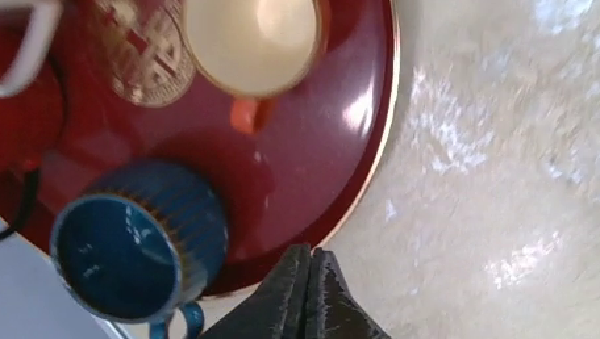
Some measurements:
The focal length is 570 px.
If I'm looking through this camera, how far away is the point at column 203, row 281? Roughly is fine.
313 millimetres
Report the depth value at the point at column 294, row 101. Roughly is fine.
303 millimetres
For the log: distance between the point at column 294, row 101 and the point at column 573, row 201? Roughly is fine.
153 millimetres
